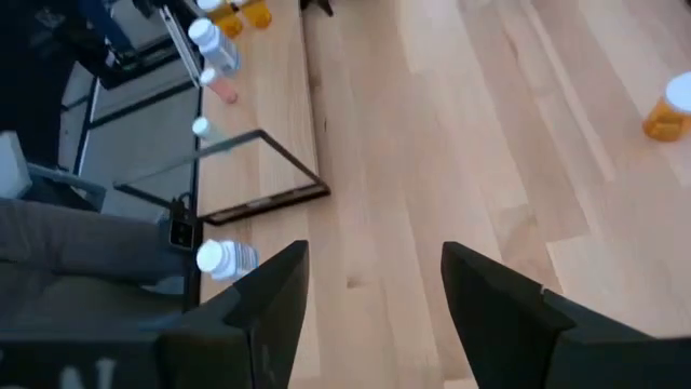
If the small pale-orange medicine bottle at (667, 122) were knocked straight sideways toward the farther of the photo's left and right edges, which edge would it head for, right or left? left
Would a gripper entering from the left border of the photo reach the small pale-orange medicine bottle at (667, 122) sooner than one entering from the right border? no
